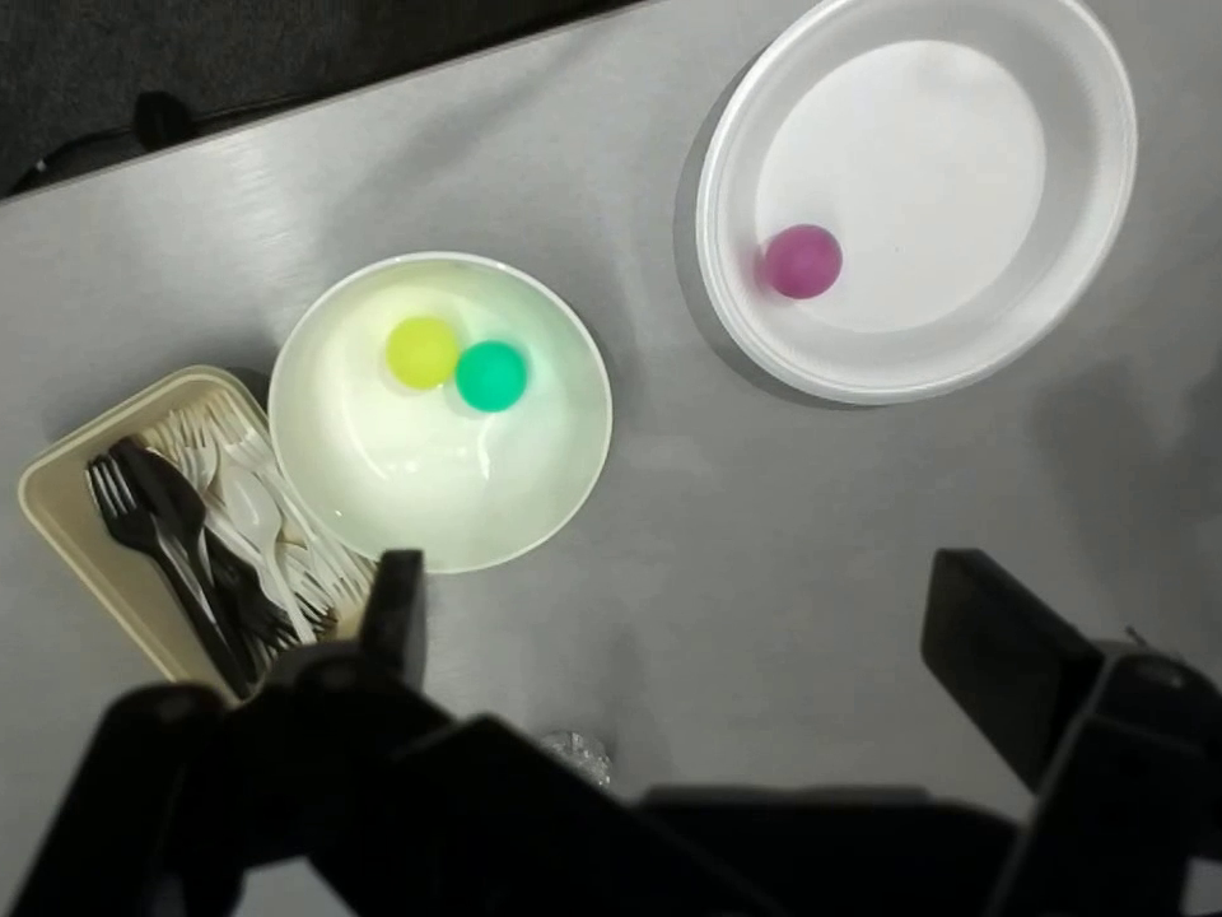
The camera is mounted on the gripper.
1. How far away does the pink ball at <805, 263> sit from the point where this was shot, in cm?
48.9 centimetres.
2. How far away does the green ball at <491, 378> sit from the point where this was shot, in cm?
50.5 centimetres.
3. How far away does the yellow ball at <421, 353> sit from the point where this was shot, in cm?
50.3 centimetres.
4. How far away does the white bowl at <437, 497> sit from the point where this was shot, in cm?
54.8 centimetres.
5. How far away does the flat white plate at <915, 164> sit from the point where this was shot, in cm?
50.2 centimetres.
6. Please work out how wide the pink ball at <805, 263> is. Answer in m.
0.042 metres.
